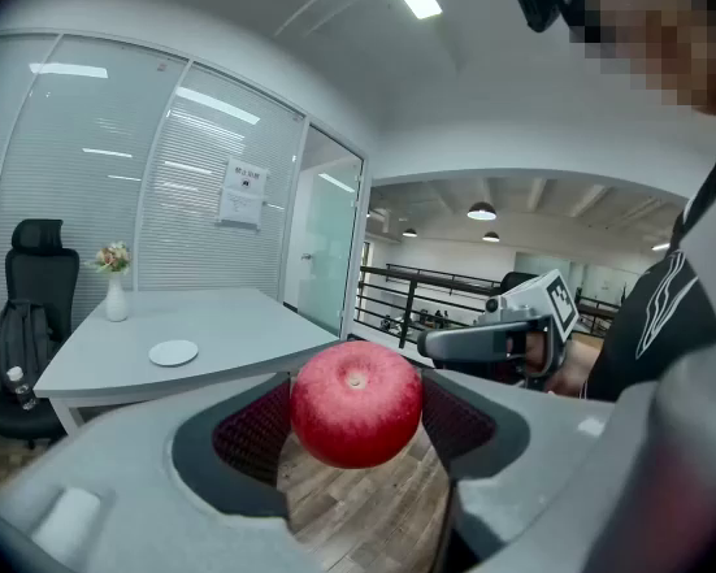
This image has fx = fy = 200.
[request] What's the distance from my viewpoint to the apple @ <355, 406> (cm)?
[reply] 7.7 centimetres.
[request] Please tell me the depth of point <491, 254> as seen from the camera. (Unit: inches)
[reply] It's about 178.1 inches away.
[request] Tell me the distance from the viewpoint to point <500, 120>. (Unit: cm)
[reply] I'd say 131.6 centimetres.
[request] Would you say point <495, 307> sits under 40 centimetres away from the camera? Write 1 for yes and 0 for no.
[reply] 1
